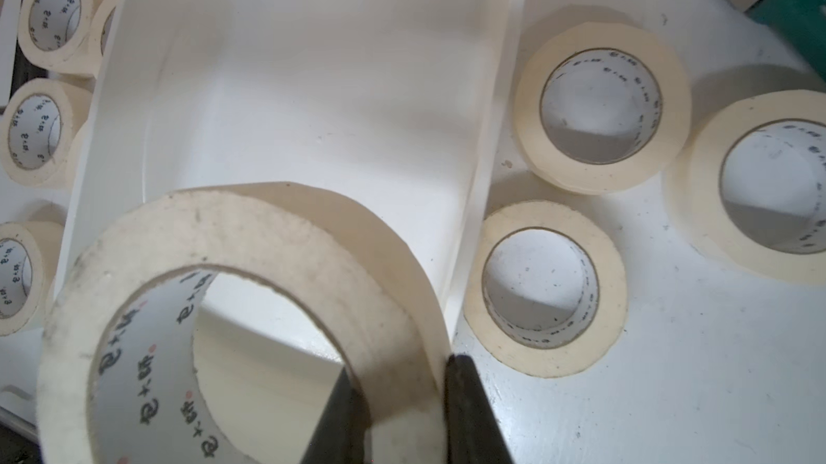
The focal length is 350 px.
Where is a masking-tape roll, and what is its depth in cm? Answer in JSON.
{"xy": [605, 57], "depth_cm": 26.8}
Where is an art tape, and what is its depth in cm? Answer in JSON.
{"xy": [16, 253], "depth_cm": 41.8}
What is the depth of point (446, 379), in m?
0.08
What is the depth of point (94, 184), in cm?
30.9
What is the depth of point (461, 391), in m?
0.08
